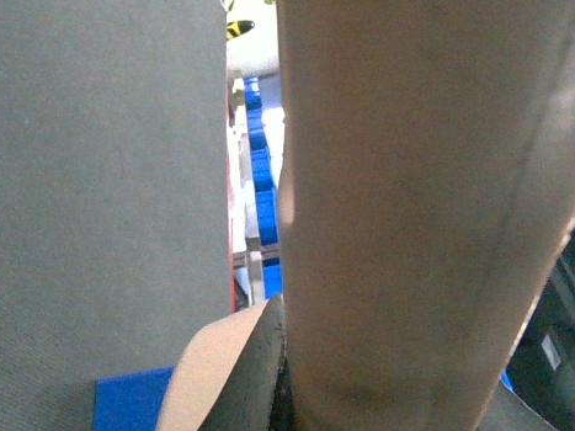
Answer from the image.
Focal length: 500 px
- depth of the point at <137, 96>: 597 millimeters
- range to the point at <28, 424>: 298 millimeters
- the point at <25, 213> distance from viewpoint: 329 millimeters
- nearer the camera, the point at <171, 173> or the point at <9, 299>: the point at <9, 299>
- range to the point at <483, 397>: 61 millimeters
